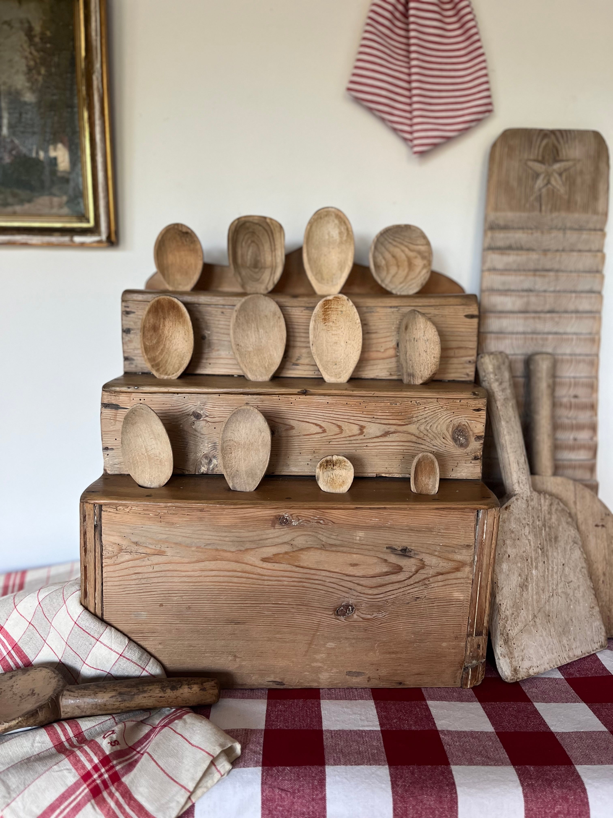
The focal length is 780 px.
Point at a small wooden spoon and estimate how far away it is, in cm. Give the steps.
Location: (328, 250)
Edge pixels: (327, 294), (329, 207)
Size in the image = √((329 - 327)² + (294 - 207)²) = 87 px
Actual size ≈ 9.4 cm
Distance from the camera = focal length × actual size / size in the image = 780 × 9.4 / 87 = 84.3 cm
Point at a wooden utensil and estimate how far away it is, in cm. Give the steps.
Location: (534, 556)
Edge pixels: (497, 352), (553, 667)
Size in the image = √((553 - 497)² + (667 - 352)²) = 320 px
Actual size ≈ 33.7 cm
Distance from the camera = focal length × actual size / size in the image = 780 × 33.7 / 320 = 82.1 cm
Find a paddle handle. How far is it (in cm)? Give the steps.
Location: (136, 695)
Edge pixels: (60, 702), (218, 689)
Size in the image = √((218 - 60)² + (702 - 689)²) = 159 px
Actual size ≈ 14.3 cm
Distance from the camera = focal length × actual size / size in the image = 780 × 14.3 / 159 = 70.2 cm
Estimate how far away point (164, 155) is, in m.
0.88
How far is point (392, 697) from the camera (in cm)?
75.4
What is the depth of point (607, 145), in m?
0.88
